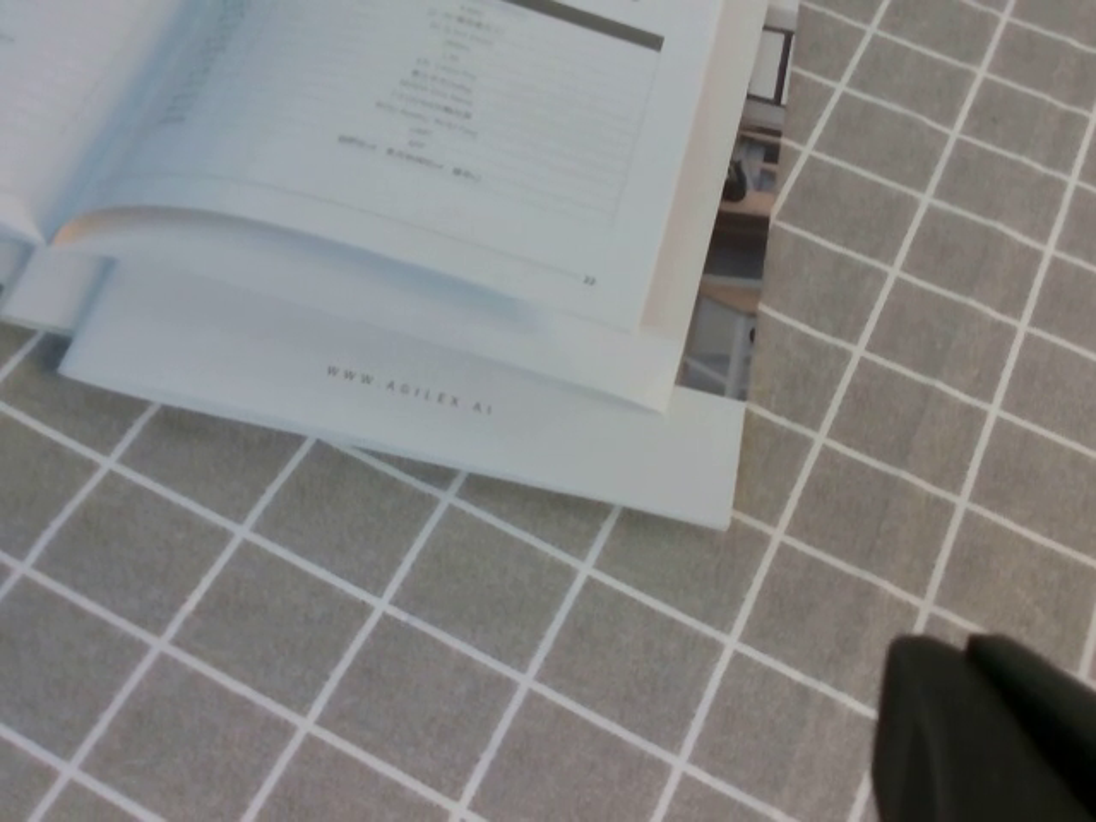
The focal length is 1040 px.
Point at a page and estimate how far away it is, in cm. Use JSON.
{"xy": [497, 144], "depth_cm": 32.5}
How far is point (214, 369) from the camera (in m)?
0.329
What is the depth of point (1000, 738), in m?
0.091
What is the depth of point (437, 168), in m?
0.318
